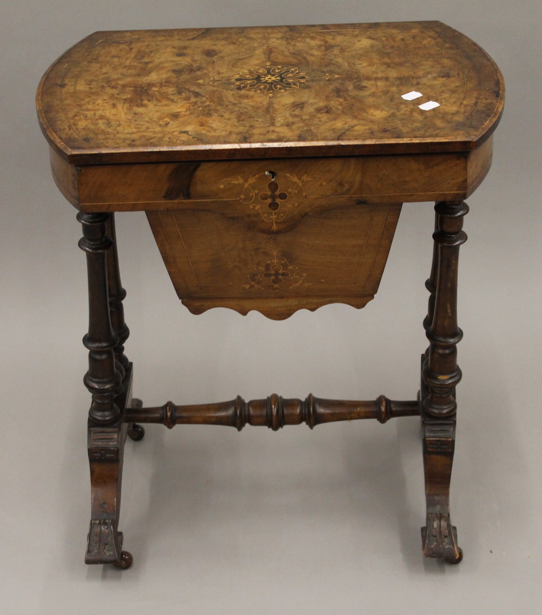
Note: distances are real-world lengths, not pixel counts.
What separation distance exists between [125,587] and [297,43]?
63.6 inches

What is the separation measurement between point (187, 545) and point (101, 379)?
1.86 feet

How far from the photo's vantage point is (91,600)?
3.04 meters

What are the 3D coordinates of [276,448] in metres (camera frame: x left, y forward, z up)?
(-0.02, 3.59, -0.46)

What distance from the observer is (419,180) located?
265cm

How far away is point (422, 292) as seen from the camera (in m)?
4.05

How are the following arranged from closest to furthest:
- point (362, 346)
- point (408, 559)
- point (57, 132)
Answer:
point (57, 132), point (408, 559), point (362, 346)

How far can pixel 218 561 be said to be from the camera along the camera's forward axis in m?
3.16

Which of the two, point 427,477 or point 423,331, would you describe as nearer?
point 427,477

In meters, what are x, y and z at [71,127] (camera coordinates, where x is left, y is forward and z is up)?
(0.49, 2.68, 0.44)

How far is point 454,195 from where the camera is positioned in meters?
2.68

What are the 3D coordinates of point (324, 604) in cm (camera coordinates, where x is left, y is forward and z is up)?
(-15, 303, -82)

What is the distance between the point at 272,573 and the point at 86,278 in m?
1.46

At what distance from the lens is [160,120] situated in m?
2.71

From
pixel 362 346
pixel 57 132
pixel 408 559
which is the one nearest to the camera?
pixel 57 132

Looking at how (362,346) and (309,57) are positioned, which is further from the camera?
(362,346)

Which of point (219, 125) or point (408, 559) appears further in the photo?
point (408, 559)

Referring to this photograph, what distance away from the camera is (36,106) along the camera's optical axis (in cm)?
279

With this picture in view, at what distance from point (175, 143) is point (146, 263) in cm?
155

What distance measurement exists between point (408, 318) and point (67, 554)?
4.96 ft

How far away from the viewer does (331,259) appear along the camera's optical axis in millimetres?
3100

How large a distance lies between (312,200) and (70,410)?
1422 mm

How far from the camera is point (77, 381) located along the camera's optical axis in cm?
381
